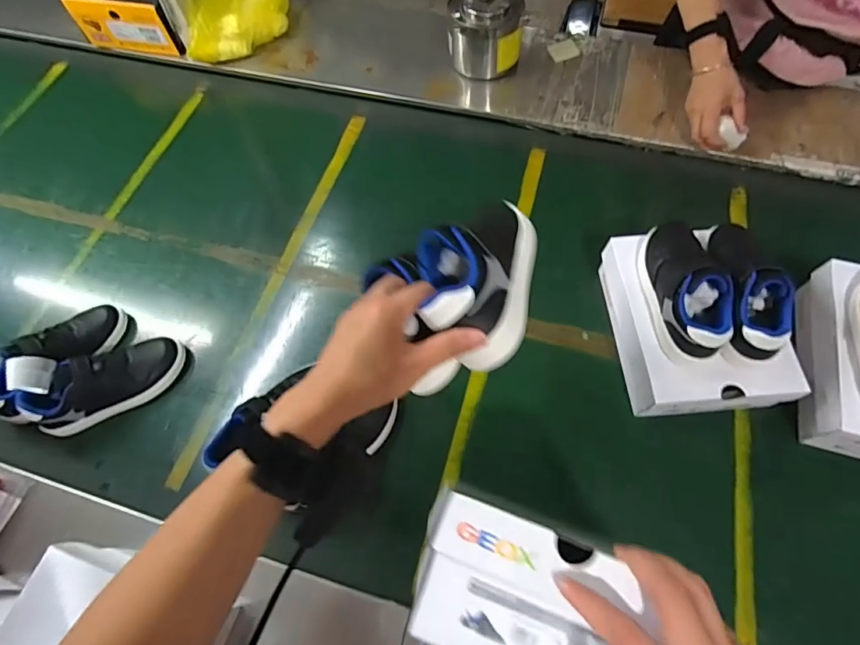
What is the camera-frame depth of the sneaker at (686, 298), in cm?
61.1
